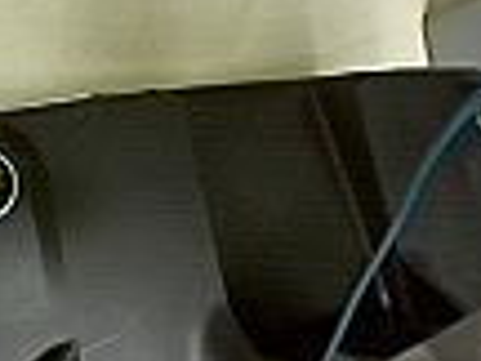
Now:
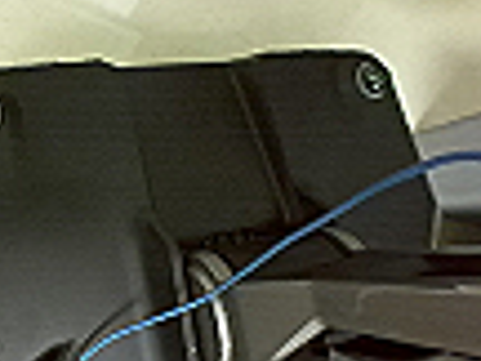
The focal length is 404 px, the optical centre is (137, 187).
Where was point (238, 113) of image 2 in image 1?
[322, 154]
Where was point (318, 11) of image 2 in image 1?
out of view
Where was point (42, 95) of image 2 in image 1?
[76, 149]
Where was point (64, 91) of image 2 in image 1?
[107, 141]
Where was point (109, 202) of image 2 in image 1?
[172, 306]
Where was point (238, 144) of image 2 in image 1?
[323, 198]
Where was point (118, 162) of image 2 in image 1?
[182, 245]
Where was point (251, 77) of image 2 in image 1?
[344, 108]
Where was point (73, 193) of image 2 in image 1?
[123, 295]
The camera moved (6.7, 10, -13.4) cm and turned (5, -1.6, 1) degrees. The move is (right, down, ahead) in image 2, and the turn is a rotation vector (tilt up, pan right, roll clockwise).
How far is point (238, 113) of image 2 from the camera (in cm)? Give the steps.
In image 1: (322, 154)
Lens distortion: small
Corrected for the turn = (322, 154) rotated by (-5, 1.6, -1) degrees = (335, 186)
Disparity in x = 335 − 238 = 97 px
Pixels from centre = 335 − 137 = 198 px
Depth = (focal length × move right − pixels from centre × move ahead) / disparity = (404 × 6.7 − 198 × (-13.4)) / 97 = (2706.8 − (-2653.2)) / 97 = 5360 / 97 = 55.3 cm
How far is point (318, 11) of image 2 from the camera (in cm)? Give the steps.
In image 1: out of view, so can't triangulate
Estimated depth ≈ 92.2 cm
